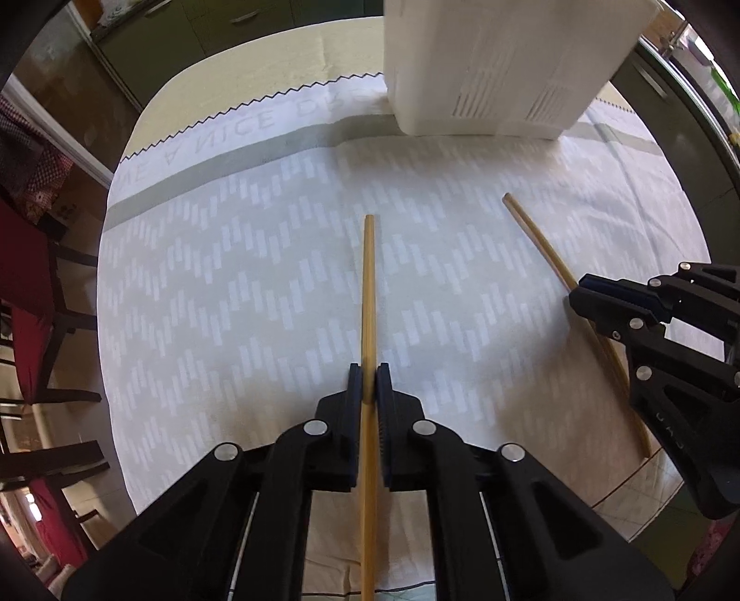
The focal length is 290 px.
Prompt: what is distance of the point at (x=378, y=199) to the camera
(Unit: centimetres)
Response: 14.7

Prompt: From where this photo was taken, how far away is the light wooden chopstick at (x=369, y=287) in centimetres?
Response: 13.7

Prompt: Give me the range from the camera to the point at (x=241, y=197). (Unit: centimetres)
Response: 14.9

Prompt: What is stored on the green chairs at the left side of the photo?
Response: The chairs at the left are red, not green, and nothing can clearly be seen stored on them.

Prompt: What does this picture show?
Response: A black gripper holds a thin wooden stick over a table with a pale patterned cloth, with another stick, a second black gripper and a white container nearby.

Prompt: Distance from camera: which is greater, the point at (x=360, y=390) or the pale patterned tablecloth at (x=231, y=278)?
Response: pale patterned tablecloth at (x=231, y=278)

